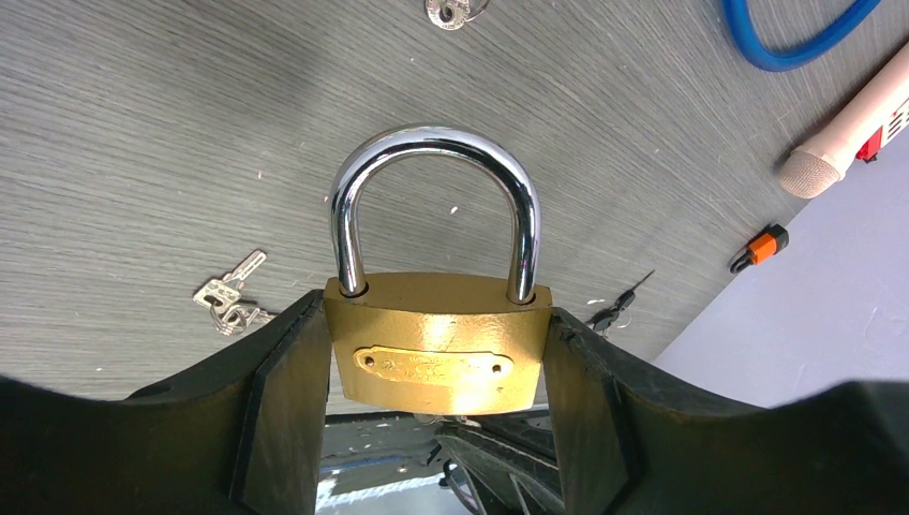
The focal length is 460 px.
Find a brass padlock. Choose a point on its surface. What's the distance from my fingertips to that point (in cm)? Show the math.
Where the fingertips would meet: pixel (444, 315), depth ≈ 14.9 cm
Brass padlock: pixel (436, 333), depth ≈ 13.3 cm
Ahead = object depth − fingertip depth = 13.3 − 14.9 = -1.6 cm
Right of the fingertips ≈ -0.2 cm
Down from the fingertips ≈ 0.3 cm
Straight-line distance = √(ahead² + right² + down²) = √((-1.6)² + (-0.2)² + 0.3²) = 1.6 cm
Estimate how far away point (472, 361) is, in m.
0.139
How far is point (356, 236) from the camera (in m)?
0.131
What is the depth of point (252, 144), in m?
0.198
